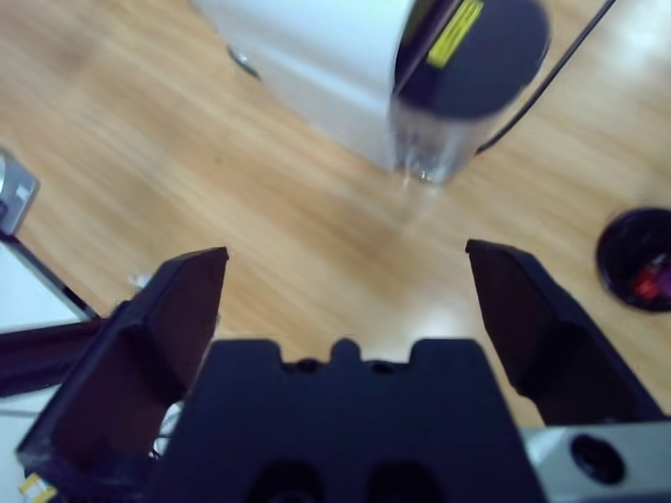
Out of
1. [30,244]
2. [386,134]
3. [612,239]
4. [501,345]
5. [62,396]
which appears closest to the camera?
[62,396]

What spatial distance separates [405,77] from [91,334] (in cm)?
35.1

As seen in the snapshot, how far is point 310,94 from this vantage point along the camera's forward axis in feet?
0.95

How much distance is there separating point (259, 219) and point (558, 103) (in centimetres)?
36.9

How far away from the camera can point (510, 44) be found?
193 mm

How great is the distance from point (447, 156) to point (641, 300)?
0.25 m

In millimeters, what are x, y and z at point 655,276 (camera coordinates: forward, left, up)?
(282, -289, -9)

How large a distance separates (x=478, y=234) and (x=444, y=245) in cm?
4.0

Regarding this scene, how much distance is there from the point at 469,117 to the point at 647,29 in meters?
0.34

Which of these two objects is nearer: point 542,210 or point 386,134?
point 386,134

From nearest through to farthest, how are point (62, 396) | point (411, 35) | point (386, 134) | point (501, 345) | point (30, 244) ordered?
1. point (62, 396)
2. point (501, 345)
3. point (411, 35)
4. point (386, 134)
5. point (30, 244)

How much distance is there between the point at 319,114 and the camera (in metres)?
0.33

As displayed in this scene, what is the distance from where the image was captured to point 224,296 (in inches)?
15.82

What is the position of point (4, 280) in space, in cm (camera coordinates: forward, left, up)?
(47.5, 53.9, -2.2)

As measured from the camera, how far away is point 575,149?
13.20 inches

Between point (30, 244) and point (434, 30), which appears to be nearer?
point (434, 30)

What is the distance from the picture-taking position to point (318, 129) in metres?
0.38

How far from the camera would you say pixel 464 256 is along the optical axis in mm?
352

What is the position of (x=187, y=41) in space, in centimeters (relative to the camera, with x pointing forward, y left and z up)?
(42.4, 21.7, 31.1)

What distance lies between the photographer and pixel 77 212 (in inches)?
17.62

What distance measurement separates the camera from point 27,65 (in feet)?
1.56

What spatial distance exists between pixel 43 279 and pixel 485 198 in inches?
24.92

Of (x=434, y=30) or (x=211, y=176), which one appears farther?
(x=211, y=176)
